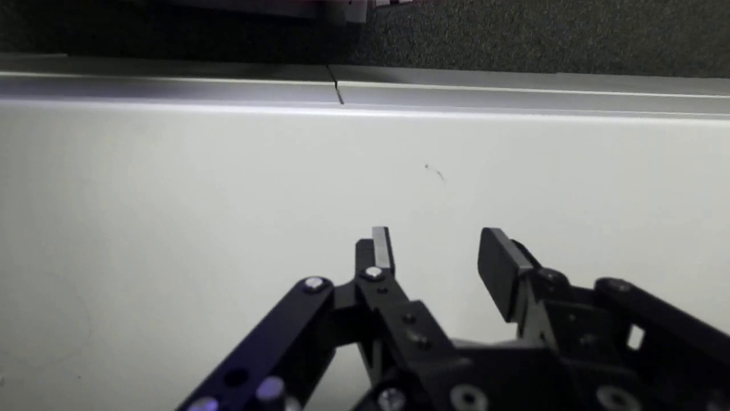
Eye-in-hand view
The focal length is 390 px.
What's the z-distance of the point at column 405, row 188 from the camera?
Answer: Roughly 29.2 centimeters
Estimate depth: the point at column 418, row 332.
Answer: Roughly 9.1 centimeters
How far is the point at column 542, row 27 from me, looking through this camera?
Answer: Roughly 108.2 centimeters
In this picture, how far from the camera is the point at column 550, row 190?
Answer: Roughly 30.4 centimeters
